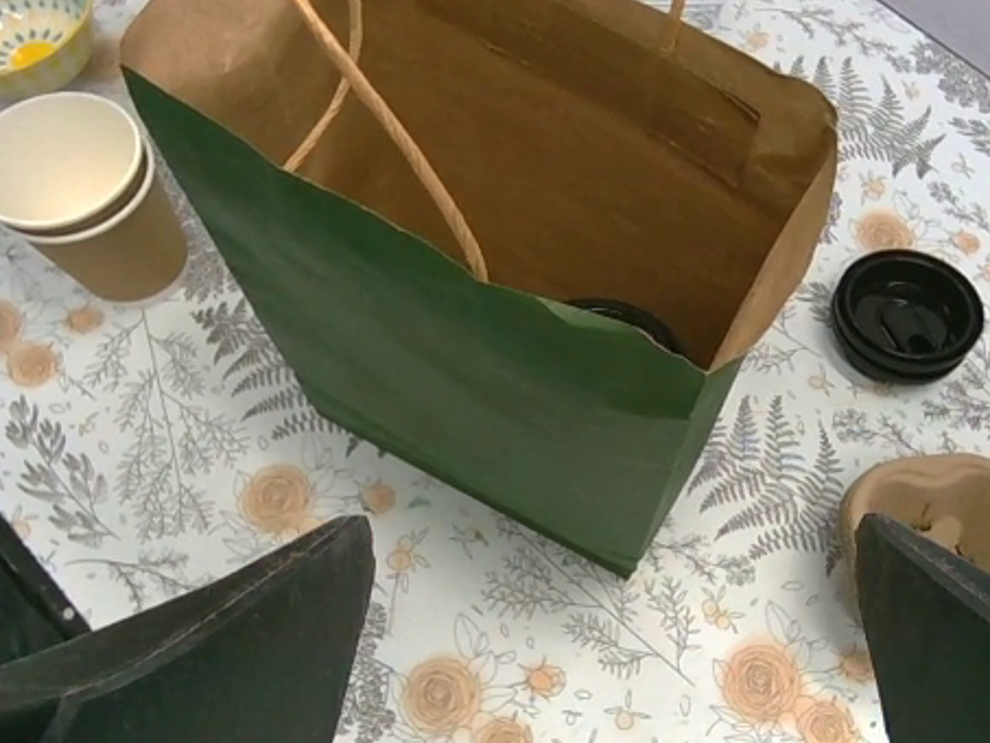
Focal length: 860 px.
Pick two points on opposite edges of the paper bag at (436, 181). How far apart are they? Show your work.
Real size ≈ 22.1 cm
Endpoints: (136, 21), (747, 347)
Size in pixels = √((747 - 136)² + (347 - 21)²) = 693 px
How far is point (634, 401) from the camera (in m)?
0.261
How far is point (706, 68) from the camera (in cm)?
29.2
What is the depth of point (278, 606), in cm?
10.9
